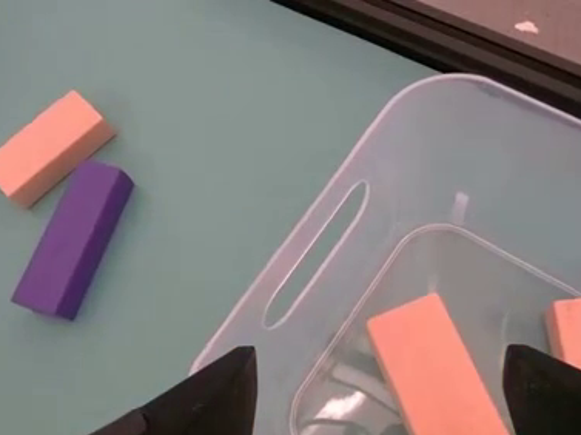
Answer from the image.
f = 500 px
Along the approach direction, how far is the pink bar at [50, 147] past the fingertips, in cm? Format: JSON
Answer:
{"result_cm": 15.9}
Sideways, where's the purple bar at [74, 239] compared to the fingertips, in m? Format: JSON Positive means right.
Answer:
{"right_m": -0.128}
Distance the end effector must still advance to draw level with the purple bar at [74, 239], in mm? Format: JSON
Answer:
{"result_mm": 124}
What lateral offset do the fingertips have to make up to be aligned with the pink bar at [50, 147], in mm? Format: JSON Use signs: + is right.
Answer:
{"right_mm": -151}
